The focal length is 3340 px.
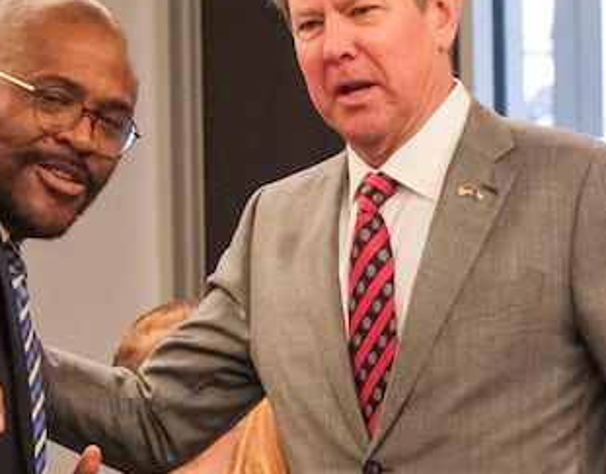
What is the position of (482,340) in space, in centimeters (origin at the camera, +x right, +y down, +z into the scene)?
(20, 12, 373)

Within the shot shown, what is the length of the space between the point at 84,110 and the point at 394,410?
0.53m

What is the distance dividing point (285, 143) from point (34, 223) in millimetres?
5660

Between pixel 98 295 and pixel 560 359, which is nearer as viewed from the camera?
pixel 560 359

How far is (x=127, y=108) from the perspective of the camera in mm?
3592

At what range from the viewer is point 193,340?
418 centimetres

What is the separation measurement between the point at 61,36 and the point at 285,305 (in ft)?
1.98

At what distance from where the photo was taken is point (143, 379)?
4.20m

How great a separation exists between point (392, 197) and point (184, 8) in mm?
5243

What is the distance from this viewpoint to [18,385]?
11.0 ft

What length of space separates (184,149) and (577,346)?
5.51 m

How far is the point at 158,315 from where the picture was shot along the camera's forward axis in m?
5.75

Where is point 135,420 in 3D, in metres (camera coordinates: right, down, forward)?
(-0.21, 0.23, 4.12)

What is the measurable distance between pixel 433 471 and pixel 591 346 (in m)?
0.23

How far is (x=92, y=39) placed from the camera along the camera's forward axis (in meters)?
3.54

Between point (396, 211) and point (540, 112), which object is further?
point (540, 112)

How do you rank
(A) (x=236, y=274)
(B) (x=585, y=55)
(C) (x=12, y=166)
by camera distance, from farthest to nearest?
(B) (x=585, y=55) > (A) (x=236, y=274) > (C) (x=12, y=166)

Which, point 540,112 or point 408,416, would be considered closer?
point 408,416

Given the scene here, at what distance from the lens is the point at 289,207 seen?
416 centimetres

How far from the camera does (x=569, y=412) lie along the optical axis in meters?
3.72

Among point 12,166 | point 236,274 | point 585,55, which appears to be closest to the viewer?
point 12,166

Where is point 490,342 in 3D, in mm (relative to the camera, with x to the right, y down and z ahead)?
(209, 118, 3730)

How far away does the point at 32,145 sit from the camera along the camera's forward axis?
349cm
